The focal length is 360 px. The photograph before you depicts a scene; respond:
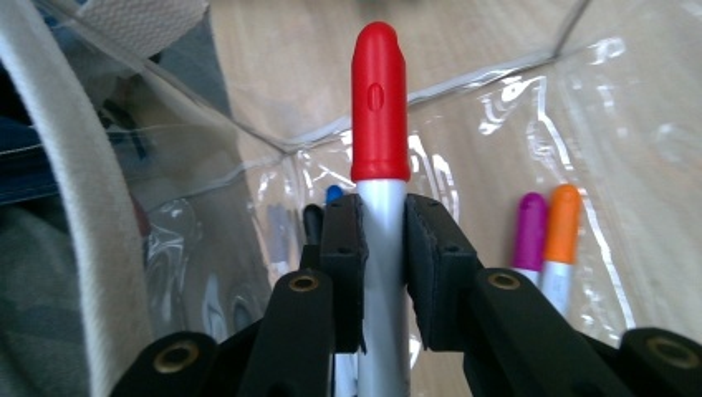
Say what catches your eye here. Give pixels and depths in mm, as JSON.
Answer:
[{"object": "red cap", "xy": [378, 100], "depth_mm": 105}, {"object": "orange marker", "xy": [565, 220], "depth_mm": 208}]

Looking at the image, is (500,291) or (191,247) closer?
(500,291)

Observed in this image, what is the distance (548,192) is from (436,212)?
171 millimetres

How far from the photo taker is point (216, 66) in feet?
0.975

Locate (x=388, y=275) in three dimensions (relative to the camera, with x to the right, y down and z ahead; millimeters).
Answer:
(10, 20, 94)

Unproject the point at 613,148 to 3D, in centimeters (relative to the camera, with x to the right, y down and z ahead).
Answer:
(16.3, -3.1, 22.1)

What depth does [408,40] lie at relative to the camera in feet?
0.859

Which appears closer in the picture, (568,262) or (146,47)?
(146,47)

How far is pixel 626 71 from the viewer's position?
225mm

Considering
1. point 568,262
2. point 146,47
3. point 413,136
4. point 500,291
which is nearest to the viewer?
point 500,291

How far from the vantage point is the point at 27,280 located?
0.239 m

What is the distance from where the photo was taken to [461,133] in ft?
0.799

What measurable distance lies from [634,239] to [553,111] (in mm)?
91

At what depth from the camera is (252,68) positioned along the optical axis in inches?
11.36

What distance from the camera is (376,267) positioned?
0.312 ft

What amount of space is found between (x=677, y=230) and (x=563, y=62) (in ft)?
0.402

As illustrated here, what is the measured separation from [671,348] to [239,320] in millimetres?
259

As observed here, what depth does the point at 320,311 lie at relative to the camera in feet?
0.206
